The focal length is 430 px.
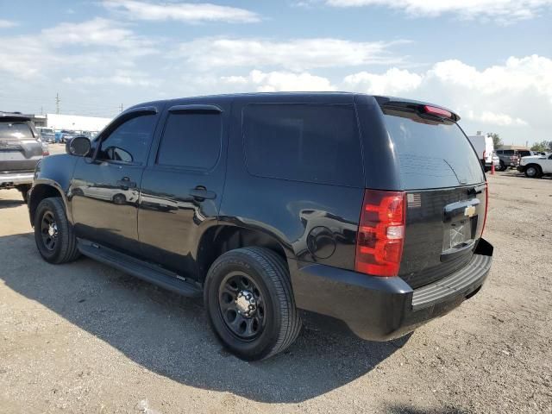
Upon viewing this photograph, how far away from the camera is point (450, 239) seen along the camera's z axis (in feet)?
9.74

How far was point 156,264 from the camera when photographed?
12.6ft

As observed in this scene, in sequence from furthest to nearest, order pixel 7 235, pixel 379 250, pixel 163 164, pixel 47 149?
pixel 47 149 > pixel 7 235 > pixel 163 164 > pixel 379 250

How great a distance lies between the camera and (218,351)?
325 cm

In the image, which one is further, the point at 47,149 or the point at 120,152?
the point at 47,149

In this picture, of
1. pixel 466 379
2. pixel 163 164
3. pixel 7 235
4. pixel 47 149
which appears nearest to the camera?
pixel 466 379

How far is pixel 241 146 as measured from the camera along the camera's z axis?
3.20m

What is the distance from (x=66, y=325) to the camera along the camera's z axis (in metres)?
3.56

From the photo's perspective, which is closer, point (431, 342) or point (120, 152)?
point (431, 342)

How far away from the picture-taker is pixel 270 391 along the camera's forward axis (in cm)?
281

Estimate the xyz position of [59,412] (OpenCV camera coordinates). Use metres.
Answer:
(-1.26, 1.19, 2.52)

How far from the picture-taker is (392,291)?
8.07ft

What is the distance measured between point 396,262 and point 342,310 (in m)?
0.43

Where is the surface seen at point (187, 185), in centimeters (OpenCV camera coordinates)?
(-70, -17, 342)

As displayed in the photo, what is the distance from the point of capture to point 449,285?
2977 millimetres

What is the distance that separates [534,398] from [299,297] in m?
1.66

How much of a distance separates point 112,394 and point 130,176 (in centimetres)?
193

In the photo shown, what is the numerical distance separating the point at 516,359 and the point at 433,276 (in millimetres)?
1120

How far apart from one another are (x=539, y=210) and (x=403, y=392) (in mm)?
9967

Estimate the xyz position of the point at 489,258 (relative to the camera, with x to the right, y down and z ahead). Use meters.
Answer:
(1.79, 0.43, 3.63)

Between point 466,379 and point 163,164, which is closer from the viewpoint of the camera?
point 466,379

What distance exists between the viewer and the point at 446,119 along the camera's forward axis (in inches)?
132

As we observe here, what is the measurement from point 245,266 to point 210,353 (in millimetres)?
775
